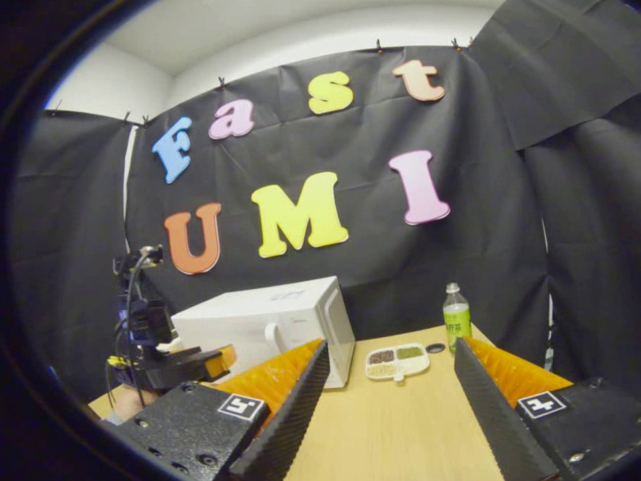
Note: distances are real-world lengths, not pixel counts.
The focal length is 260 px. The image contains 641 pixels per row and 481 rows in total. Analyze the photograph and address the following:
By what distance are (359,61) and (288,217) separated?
3.028 ft

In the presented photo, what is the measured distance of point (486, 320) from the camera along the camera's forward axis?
0.771 meters

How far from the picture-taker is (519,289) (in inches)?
28.15

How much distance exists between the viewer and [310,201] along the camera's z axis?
99.3 centimetres

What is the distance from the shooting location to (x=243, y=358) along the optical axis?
1.866ft

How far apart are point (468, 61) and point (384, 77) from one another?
431 millimetres

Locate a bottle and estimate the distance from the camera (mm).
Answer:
(457, 318), 496 mm

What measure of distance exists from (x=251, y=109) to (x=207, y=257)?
798mm

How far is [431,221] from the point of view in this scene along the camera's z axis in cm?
84.9

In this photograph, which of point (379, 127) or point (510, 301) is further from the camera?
point (379, 127)

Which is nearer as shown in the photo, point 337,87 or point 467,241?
point 467,241

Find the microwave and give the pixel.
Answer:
[268, 325]

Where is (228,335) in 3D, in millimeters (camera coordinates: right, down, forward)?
(-246, 264, 575)

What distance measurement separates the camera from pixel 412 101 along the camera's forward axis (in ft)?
2.850

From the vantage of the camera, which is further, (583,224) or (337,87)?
(337,87)

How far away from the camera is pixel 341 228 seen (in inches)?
37.58

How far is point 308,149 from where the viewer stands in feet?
3.251

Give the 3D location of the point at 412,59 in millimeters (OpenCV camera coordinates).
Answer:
(368, -1001, 871)

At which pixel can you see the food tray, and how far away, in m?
(396, 361), 0.577 m

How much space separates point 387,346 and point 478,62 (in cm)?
142.4
